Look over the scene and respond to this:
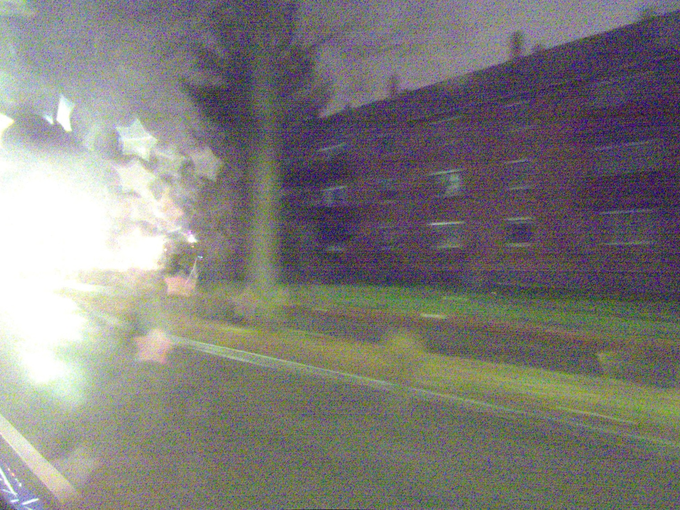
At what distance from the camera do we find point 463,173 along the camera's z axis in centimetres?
2255

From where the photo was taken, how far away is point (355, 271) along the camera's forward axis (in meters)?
27.3

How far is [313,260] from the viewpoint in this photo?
85.4 feet

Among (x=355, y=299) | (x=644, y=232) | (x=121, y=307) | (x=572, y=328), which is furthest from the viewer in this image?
(x=644, y=232)

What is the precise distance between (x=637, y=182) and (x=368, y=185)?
13885mm

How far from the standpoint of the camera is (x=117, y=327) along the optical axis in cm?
1059

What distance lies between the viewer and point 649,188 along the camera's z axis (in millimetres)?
16594

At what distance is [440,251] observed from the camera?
2344 cm

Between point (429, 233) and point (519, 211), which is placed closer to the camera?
point (519, 211)

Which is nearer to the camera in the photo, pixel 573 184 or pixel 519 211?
pixel 573 184

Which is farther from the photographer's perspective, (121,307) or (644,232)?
(644,232)

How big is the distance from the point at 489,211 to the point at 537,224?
4.66m

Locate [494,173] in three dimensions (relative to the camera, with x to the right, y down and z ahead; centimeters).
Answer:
(779, -399, 2149)

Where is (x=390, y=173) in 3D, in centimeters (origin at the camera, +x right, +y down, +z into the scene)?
(304, -473, 2545)

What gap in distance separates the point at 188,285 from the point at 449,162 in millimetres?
14766

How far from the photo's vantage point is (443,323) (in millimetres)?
8964

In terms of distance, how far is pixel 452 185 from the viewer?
27673 millimetres

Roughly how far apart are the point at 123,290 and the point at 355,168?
15168 mm

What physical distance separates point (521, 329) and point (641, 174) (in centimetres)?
1278

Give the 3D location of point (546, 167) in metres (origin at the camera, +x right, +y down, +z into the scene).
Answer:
(9.61, -3.98, 19.93)

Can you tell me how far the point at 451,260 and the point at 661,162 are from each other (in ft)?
32.2

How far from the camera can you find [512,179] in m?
21.1

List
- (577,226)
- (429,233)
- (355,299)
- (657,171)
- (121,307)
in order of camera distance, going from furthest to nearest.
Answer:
(429,233), (577,226), (657,171), (121,307), (355,299)
